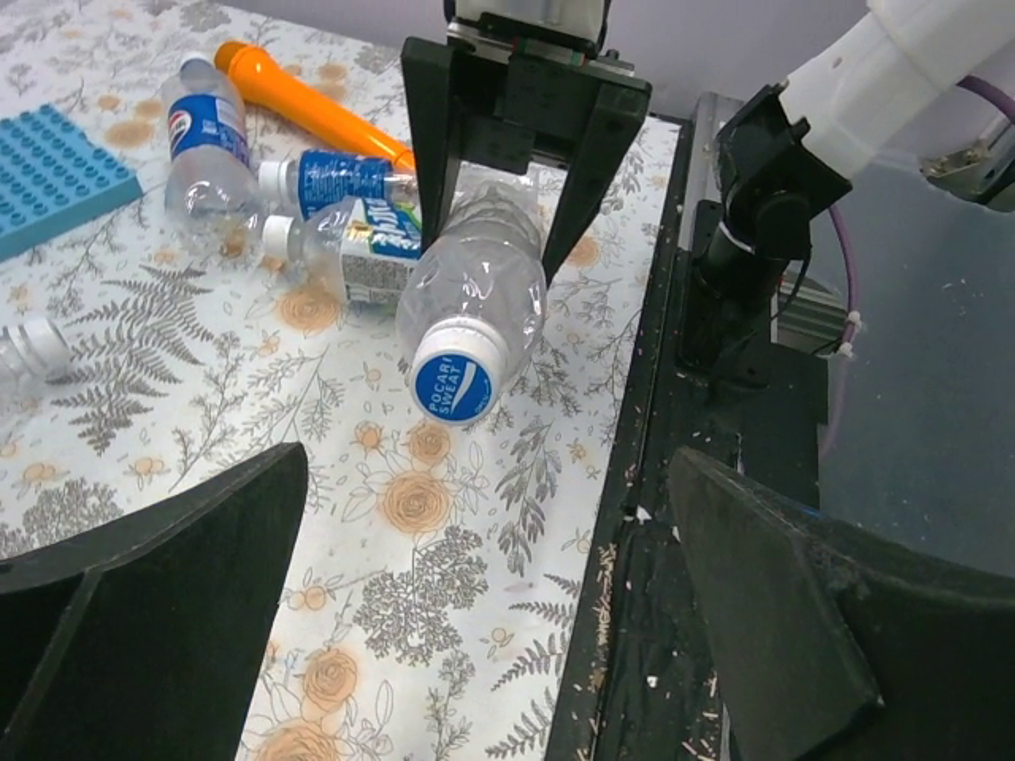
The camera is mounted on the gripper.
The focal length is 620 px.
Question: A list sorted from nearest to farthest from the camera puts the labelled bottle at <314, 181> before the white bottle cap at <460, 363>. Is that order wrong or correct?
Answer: Wrong.

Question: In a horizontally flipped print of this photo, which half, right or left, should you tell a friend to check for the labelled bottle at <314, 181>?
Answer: Right.

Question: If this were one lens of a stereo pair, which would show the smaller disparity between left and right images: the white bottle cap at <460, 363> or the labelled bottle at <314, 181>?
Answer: The labelled bottle.

